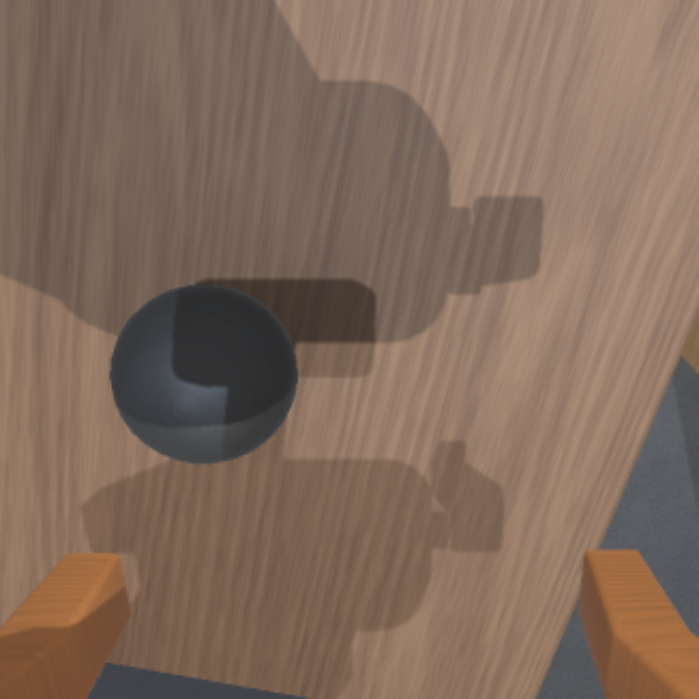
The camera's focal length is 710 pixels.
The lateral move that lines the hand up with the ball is 5 centimetres to the left.
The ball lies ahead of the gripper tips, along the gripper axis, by 9 centimetres.
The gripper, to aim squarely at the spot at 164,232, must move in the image up.
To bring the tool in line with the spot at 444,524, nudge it right.
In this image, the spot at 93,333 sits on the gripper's left.
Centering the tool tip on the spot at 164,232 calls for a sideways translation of 7 centimetres to the left.
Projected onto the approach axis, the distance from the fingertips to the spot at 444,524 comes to 14 centimetres.
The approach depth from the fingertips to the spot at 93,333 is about 14 centimetres.
